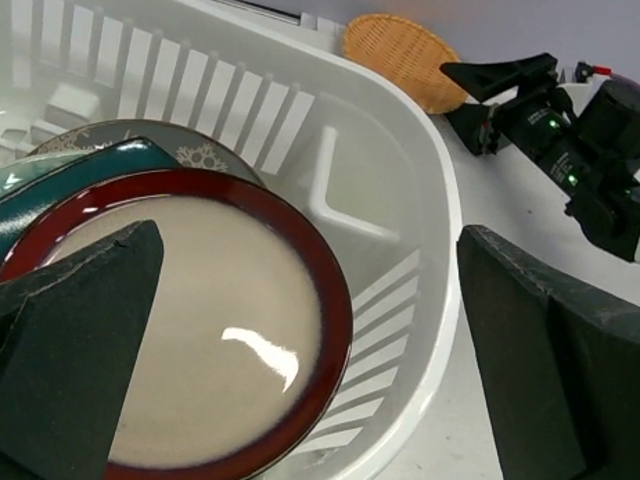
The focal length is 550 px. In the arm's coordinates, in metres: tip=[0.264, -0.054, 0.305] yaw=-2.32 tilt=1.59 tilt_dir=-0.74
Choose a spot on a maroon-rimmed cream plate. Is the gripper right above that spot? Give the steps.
Maroon-rimmed cream plate: pixel (215, 475)
Where the gripper would land: (182, 417)
Offset right in the picture ≈ 0.017 m
Offset up in the picture ≈ -0.027 m
Picture right, in the arm's axes = (cos(yaw), sin(yaw)) = (cos(-2.32), sin(-2.32)) = (-0.681, -0.732)
Picture up, in the arm's axes = (-sin(yaw), cos(yaw)) = (0.732, -0.681)
Move = offset right × picture right + offset up × picture up = 0.017 × (-0.681, -0.732) + (-0.027) × (0.732, -0.681) = (-0.031, 0.006) m
Goal = tip + move = (0.264, -0.054) + (-0.031, 0.006) = (0.233, -0.048) m
Length of the move = √((-0.031)² + 0.006²) = 0.032 m
Lined up (within 0.02 m)? 0.032 ≥ 0.02, so no
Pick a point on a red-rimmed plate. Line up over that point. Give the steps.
Red-rimmed plate: pixel (227, 200)
Where the gripper would land: (182, 417)
Offset right in the picture ≈ 0.007 m
Offset up in the picture ≈ 0.146 m
Picture right, in the arm's axes = (cos(yaw), sin(yaw)) = (cos(-2.32), sin(-2.32)) = (-0.681, -0.732)
Picture up, in the arm's axes = (-sin(yaw), cos(yaw)) = (0.732, -0.681)
Move = offset right × picture right + offset up × picture up = 0.007 × (-0.681, -0.732) + 0.146 × (0.732, -0.681) = (0.102, -0.105) m
Goal = tip + move = (0.264, -0.054) + (0.102, -0.105) = (0.366, -0.159) m
Length of the move = √(0.102² + (-0.105)²) = 0.146 m
Lined up before the move (within 0.02 m)? 0.146 ≥ 0.02, so no
